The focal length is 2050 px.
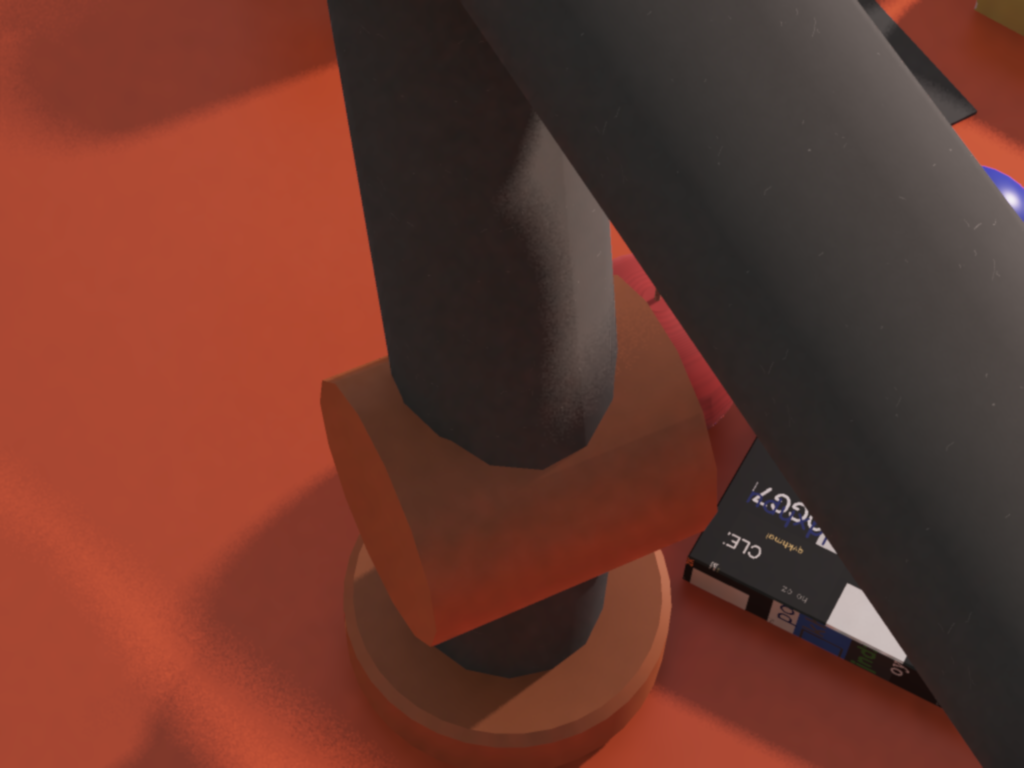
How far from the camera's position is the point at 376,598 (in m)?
0.813

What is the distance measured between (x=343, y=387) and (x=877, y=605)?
280 mm

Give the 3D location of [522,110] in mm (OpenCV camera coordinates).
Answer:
(3, -77, 578)

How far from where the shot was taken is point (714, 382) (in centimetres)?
84.4

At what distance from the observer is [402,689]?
2.599ft

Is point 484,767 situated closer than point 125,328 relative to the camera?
Yes

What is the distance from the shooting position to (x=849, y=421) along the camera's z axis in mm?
435

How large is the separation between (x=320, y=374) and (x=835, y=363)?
0.497 m

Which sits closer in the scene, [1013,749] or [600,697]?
[1013,749]

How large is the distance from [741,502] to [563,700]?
123mm

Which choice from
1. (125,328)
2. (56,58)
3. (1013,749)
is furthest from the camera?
(56,58)

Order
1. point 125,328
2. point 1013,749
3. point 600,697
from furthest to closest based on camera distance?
point 125,328, point 600,697, point 1013,749

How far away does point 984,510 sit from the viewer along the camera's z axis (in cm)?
42.0

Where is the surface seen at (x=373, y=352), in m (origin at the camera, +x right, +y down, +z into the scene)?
(-0.062, -0.014, 0.916)

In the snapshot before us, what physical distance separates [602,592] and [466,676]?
62 mm

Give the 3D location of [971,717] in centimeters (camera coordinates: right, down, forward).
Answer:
(9.7, 7.0, 43.3)

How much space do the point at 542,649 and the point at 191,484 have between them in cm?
18.7

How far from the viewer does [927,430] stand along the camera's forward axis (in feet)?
1.396

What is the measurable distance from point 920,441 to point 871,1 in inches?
25.49

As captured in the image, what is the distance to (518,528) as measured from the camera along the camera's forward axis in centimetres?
68.0

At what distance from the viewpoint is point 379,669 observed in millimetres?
796

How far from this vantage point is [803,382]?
44.0cm
